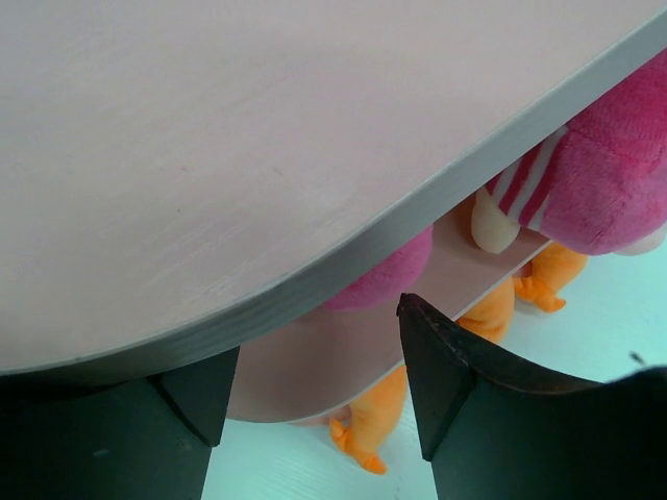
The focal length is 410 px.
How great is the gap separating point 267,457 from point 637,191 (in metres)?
0.352

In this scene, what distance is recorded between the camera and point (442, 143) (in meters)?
0.062

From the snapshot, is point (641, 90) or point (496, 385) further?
point (641, 90)

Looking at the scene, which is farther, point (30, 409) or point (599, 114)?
point (599, 114)

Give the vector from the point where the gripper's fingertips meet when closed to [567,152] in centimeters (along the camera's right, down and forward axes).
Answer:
(9.6, -5.7, 0.8)

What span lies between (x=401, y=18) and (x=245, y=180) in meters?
0.042

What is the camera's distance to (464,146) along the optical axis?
0.204 ft

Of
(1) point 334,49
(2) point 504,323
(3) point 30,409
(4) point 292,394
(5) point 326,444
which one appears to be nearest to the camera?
(3) point 30,409

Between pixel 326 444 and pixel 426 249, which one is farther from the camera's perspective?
pixel 326 444

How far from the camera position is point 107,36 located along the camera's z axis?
0.081 meters

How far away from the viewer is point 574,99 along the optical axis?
73mm

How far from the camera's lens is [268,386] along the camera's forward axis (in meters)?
0.213

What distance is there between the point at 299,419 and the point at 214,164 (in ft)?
0.562

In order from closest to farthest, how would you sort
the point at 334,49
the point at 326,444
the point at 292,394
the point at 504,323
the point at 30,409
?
the point at 30,409
the point at 334,49
the point at 292,394
the point at 504,323
the point at 326,444

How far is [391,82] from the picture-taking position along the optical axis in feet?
0.222

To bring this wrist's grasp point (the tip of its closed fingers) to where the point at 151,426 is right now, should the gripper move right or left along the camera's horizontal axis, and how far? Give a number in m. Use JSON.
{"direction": "left", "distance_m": 0.031}

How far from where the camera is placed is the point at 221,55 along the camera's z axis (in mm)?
75

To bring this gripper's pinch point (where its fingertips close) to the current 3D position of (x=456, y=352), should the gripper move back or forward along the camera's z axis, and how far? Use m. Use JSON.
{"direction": "back", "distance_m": 0.060}

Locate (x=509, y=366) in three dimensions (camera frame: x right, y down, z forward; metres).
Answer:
(0.034, 0.022, 0.080)

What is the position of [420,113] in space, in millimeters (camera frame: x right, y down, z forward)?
(13, -23, 65)

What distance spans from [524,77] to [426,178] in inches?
0.99

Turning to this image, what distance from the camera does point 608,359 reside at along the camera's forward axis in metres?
0.376

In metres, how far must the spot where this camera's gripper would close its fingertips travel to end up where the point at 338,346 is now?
0.077

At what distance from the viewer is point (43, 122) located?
0.239 feet

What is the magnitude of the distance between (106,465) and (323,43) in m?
0.081

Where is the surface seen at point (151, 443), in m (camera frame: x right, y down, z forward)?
(-0.037, 0.037, 0.081)
